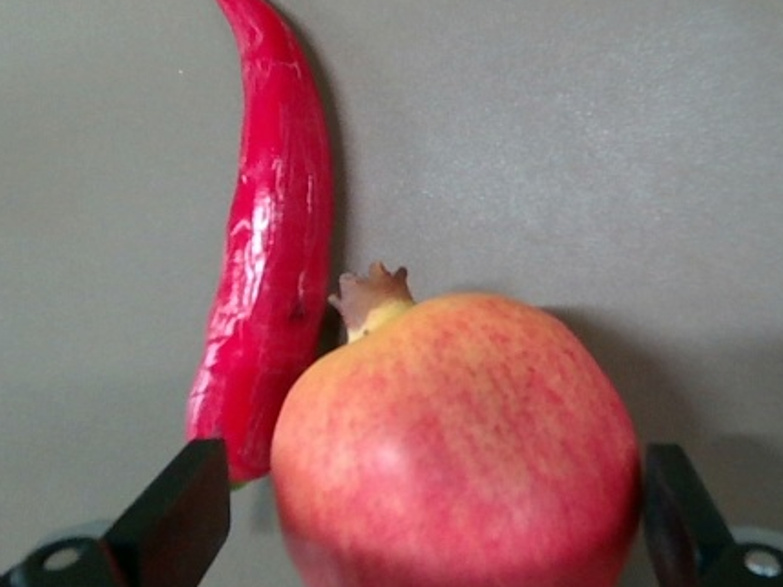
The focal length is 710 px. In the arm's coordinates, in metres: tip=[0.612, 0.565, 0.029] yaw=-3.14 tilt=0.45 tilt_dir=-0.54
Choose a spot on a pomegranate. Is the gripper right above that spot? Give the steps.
Pomegranate: pixel (449, 465)
Where the gripper would land: (443, 458)
Offset right in the image: about 0.020 m
Offset up in the image: about 0.009 m
Image right, in the arm's axes = (cos(yaw), sin(yaw)) = (cos(-3.14), sin(-3.14)) = (-1.000, -0.002)
Image up, in the arm's axes = (-sin(yaw), cos(yaw)) = (0.002, -1.000)
Move = offset right * image right + offset up * image up = 0.020 * (-1.000, -0.002) + 0.009 * (0.002, -1.000) = (-0.020, -0.009) m
Target = tip + move = (0.612, 0.565) + (-0.020, -0.009) = (0.592, 0.556) m
Distance to move = sqrt((-0.020)^2 + (-0.009)^2) = 0.022 m
Lined up (within 0.02 m)? 0.022 >= 0.02, so no
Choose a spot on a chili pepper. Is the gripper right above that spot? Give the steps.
Chili pepper: pixel (267, 236)
Where the gripper would land: (443, 458)
Offset right in the image: about -0.055 m
Offset up in the image: about 0.054 m
Image right, in the arm's axes = (cos(yaw), sin(yaw)) = (cos(-3.14), sin(-3.14)) = (-1.000, -0.002)
Image up, in the arm's axes = (-sin(yaw), cos(yaw)) = (0.002, -1.000)
Move = offset right * image right + offset up * image up = -0.055 * (-1.000, -0.002) + 0.054 * (0.002, -1.000) = (0.055, -0.054) m
Target = tip + move = (0.612, 0.565) + (0.055, -0.054) = (0.667, 0.511) m
Distance to move = sqrt(0.055^2 + (-0.054)^2) = 0.077 m
Lined up (within 0.02 m)? 0.077 >= 0.02, so no
